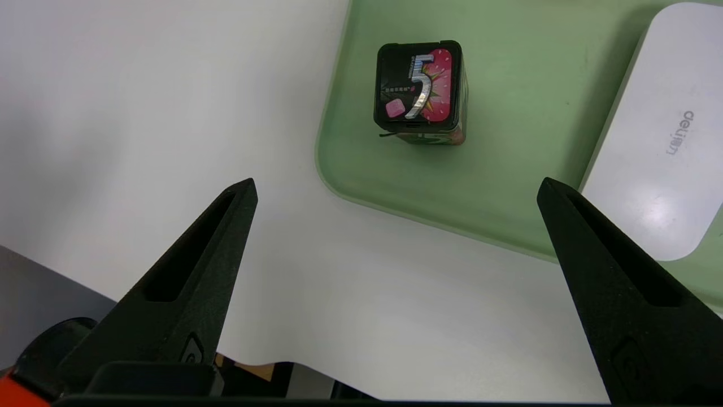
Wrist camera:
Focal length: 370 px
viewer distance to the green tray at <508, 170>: 240 mm.
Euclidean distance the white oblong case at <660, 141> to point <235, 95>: 294 mm.
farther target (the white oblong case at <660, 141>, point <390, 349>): Point <390, 349>.
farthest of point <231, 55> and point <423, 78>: Point <231, 55>.
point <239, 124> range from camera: 308 mm.
